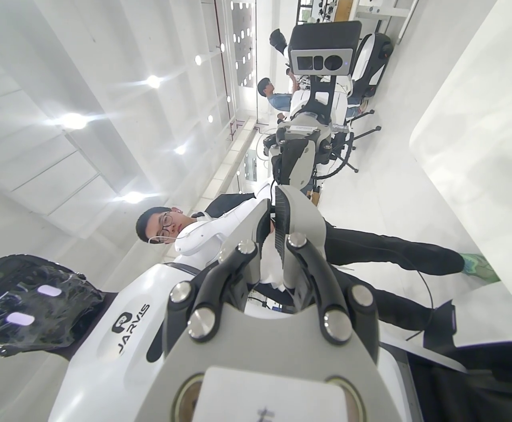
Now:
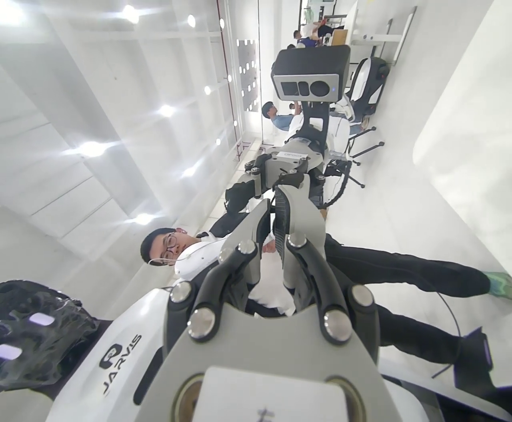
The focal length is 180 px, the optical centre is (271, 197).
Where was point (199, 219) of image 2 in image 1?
[192, 200]
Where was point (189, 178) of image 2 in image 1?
[180, 156]
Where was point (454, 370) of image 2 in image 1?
[424, 334]
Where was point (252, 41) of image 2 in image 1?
[247, 4]
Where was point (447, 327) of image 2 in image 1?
[421, 300]
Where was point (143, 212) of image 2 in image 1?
[133, 190]
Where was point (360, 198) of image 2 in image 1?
[353, 181]
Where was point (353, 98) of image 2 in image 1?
[353, 78]
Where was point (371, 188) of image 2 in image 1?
[364, 172]
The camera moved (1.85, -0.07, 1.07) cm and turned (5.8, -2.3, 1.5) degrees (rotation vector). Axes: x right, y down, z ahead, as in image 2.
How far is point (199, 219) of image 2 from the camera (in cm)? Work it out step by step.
Same point in image 1: (192, 200)
Lens distortion: small
With the camera's turn undone = (192, 200) rotated by (-5.8, 2.3, -1.5) degrees = (200, 220)
Disparity in x = 200 - 199 = 1 px, too small to triangulate
Estimated depth ≈ 513.4 cm
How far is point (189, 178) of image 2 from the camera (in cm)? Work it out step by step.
Same point in image 1: (180, 156)
Lens distortion: small
With the camera's turn undone = (180, 156) rotated by (-5.8, 2.3, -1.5) degrees = (190, 178)
Disparity in x = 190 - 189 = 1 px, too small to triangulate
Estimated depth ≈ 466.7 cm
